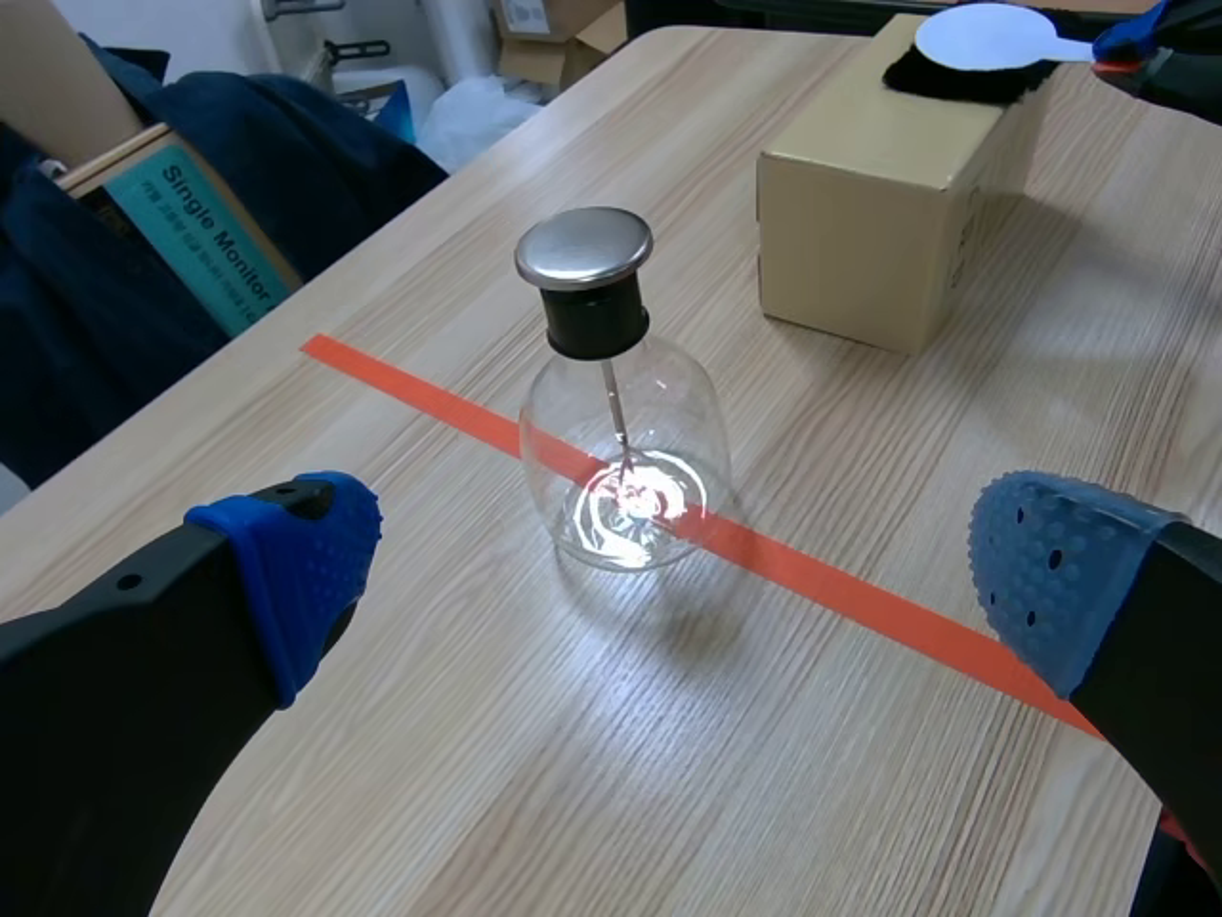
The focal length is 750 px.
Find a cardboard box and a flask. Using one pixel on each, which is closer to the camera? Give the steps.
Cardboard box: pixel (888, 190), depth ~ 35.1 cm
Flask: pixel (625, 449), depth ~ 31.1 cm
Depths: 31.1 < 35.1
Closer to the camera: flask
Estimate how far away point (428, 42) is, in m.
2.378
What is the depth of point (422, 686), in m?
0.338
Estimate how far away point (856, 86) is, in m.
0.402
